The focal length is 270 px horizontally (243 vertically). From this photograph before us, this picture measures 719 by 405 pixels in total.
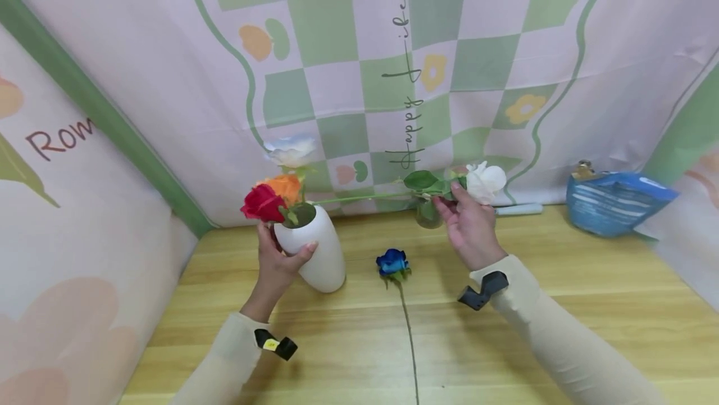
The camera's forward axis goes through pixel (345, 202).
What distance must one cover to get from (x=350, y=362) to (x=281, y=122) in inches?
18.35

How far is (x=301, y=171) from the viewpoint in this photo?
1.326 ft

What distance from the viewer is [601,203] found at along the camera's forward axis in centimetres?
53.1

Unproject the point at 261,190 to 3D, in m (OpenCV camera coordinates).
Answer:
(-0.106, -0.017, 0.339)

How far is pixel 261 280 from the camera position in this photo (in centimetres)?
40.9

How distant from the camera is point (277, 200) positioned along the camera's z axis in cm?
34.2

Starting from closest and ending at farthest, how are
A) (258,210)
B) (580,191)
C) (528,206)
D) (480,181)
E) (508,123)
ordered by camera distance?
(258,210) → (480,181) → (508,123) → (580,191) → (528,206)

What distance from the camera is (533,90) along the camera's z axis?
0.439 m

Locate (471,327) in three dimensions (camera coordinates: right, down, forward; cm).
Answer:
(21.9, 24.3, 47.1)

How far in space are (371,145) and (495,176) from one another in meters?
0.214

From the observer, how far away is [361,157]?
519 millimetres

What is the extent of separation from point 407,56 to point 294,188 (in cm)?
26.4

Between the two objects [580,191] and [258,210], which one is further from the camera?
[580,191]

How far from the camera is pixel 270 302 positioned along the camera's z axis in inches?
15.73

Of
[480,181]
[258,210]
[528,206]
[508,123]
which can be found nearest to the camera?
[258,210]

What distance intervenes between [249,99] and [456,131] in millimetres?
371

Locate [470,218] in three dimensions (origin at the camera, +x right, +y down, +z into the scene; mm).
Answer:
(184, 26, 397)

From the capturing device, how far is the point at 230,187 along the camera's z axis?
1.760 ft

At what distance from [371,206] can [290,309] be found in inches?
12.73

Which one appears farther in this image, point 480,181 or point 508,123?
point 508,123

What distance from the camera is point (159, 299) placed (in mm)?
546

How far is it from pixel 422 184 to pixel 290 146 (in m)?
0.215

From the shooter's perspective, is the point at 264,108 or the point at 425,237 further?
the point at 425,237
